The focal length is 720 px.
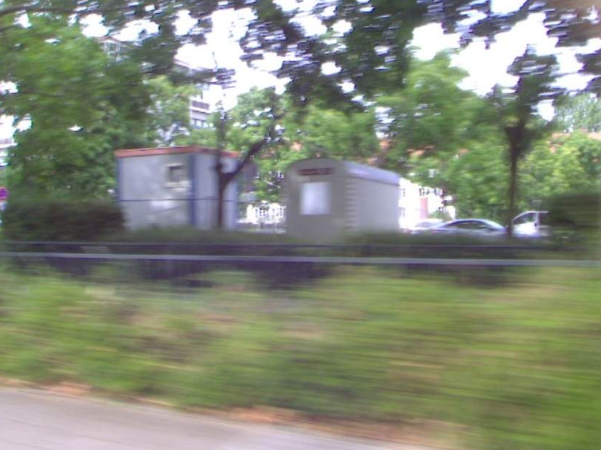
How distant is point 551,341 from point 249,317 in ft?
7.45

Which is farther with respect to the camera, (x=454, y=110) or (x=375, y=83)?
(x=454, y=110)

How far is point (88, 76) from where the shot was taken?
56.4 feet

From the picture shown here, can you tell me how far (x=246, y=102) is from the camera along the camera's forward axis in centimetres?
5630

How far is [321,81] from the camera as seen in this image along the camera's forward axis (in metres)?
19.5

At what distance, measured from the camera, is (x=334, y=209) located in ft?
62.6

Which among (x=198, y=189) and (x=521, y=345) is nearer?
(x=521, y=345)

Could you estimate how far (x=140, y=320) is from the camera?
20.2ft

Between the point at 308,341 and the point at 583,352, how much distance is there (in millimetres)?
1613

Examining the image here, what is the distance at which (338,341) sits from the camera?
4492mm

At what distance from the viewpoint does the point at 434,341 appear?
4.34m

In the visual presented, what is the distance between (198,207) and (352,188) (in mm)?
4979

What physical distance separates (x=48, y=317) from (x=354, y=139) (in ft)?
79.8

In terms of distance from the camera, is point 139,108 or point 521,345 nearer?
point 521,345

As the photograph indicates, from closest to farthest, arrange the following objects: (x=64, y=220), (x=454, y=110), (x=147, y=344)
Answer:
(x=147, y=344)
(x=64, y=220)
(x=454, y=110)

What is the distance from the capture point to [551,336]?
4.06 m

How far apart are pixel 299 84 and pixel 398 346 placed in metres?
17.7

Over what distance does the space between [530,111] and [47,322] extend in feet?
45.6

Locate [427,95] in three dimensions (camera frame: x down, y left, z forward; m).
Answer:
(-4.67, -4.70, 27.11)

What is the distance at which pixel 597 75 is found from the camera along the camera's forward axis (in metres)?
17.1

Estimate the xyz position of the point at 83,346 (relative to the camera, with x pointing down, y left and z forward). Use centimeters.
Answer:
(90, 168, 543)

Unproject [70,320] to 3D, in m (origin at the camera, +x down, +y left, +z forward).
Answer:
(0.76, 1.89, 5.79)

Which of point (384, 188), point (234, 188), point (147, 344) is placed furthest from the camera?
point (234, 188)
